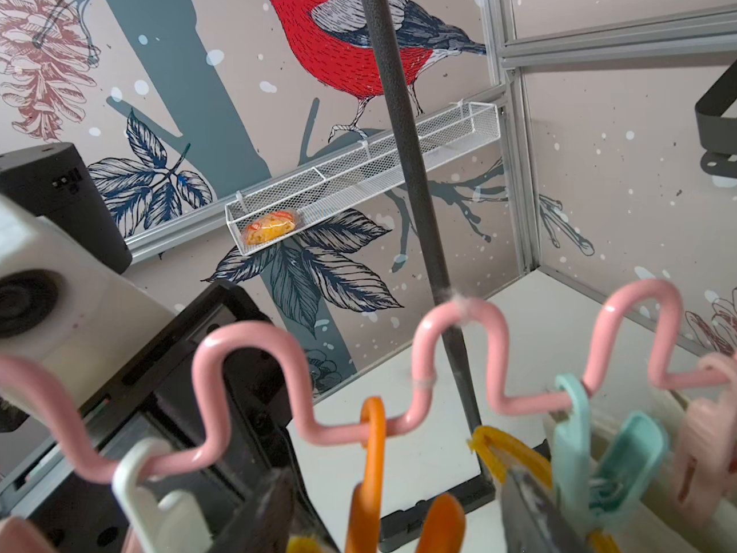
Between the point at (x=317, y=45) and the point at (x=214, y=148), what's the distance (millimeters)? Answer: Best guess: 215 mm.
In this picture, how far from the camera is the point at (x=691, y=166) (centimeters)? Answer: The point at (x=691, y=166) sits about 49.5 cm away.
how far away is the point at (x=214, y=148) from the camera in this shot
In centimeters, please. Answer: The depth is 59.3 cm.
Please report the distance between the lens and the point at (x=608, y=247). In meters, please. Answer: It's roughly 0.677 m from the lens.
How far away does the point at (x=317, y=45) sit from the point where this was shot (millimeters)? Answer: About 589 mm.
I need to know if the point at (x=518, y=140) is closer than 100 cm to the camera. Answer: yes
